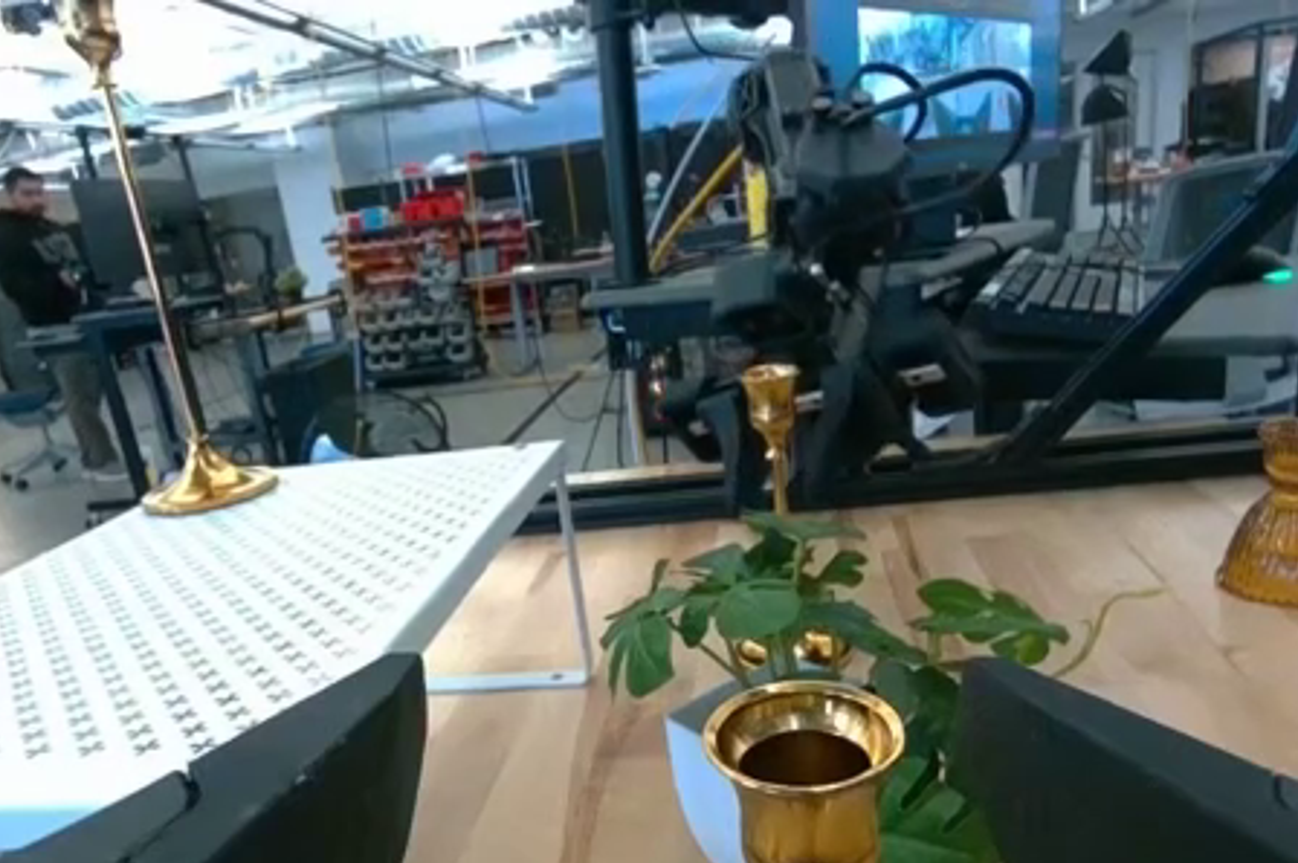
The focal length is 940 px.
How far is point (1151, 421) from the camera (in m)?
0.818
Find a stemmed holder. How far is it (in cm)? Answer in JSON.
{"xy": [1287, 566], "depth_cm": 52.7}
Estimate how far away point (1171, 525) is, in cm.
64.6
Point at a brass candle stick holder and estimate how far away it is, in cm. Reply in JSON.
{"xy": [212, 482], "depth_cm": 45.7}
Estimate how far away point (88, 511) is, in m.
3.319
